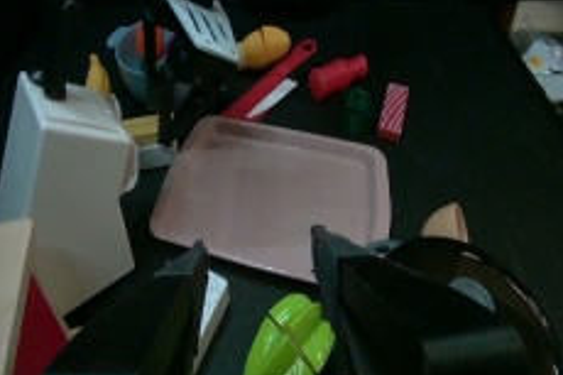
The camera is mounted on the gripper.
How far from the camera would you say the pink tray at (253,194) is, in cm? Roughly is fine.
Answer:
approx. 44 cm
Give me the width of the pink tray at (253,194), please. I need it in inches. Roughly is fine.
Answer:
approx. 6 in
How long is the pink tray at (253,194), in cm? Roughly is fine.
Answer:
approx. 25 cm
